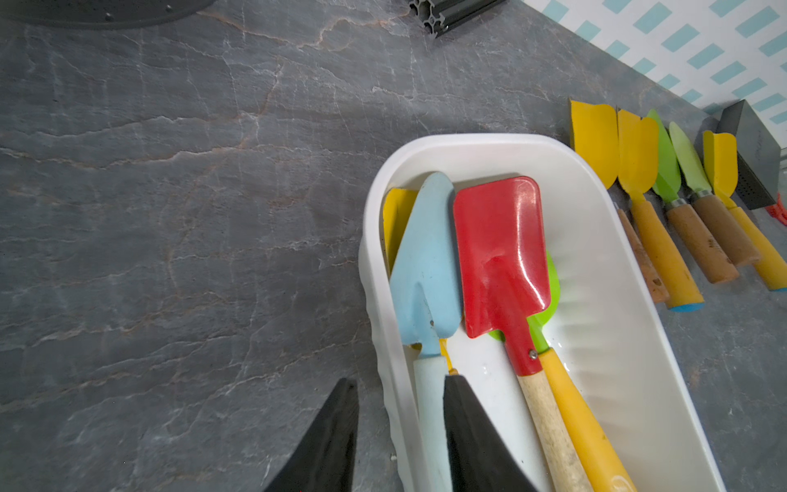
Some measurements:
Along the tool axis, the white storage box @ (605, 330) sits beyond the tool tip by 8 centimeters.
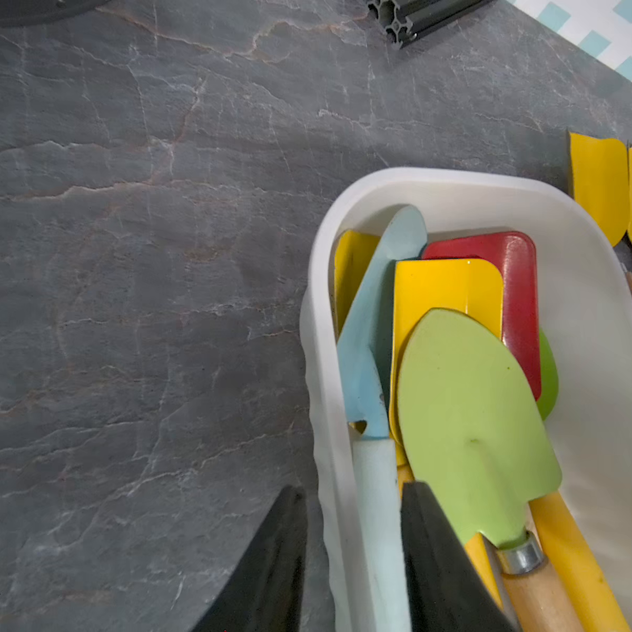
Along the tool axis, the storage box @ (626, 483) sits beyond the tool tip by 6 centimeters.
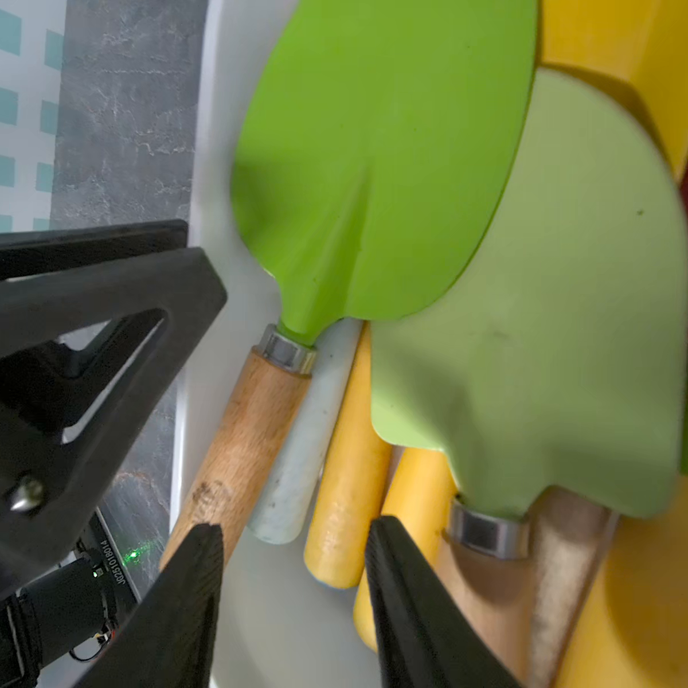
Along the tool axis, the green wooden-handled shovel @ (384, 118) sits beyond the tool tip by 6 centimeters.
